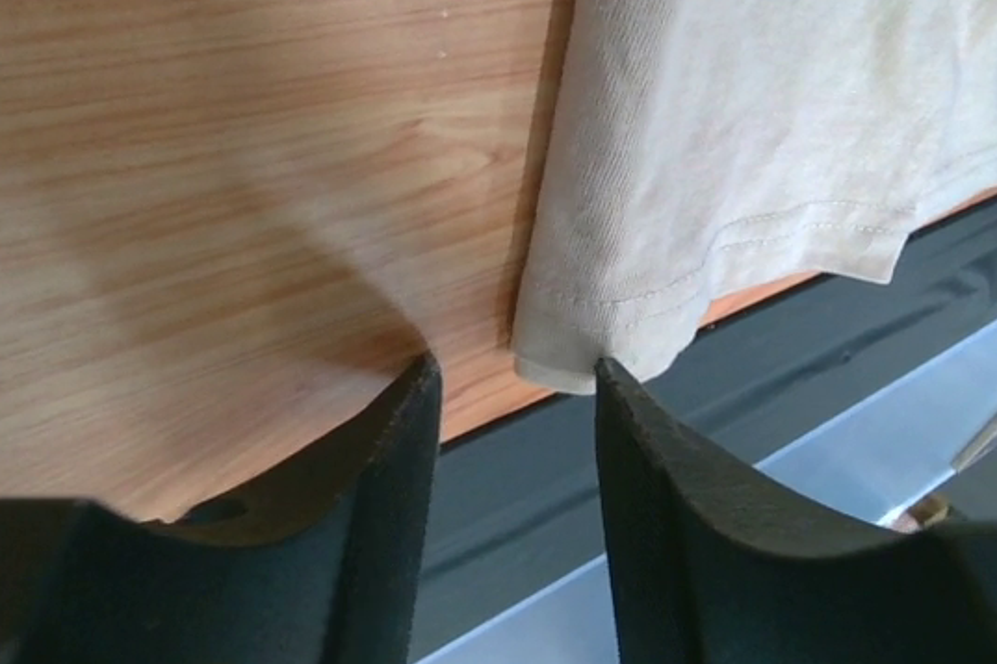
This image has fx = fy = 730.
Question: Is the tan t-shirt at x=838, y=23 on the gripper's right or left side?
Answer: right

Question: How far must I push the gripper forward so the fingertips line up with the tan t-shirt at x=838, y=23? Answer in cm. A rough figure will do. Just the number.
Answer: 5

